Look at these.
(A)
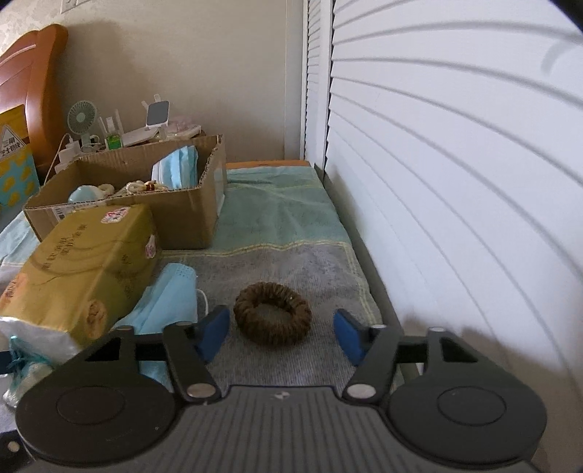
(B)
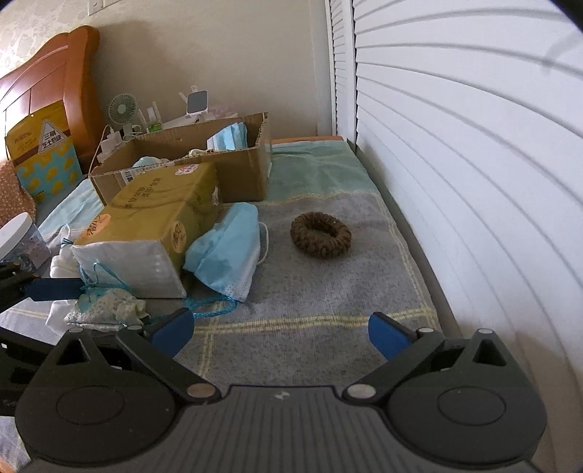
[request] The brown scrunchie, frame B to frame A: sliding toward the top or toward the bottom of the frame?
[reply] toward the bottom
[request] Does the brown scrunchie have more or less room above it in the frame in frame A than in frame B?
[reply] more
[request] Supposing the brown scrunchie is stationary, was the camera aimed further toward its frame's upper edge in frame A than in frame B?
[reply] yes
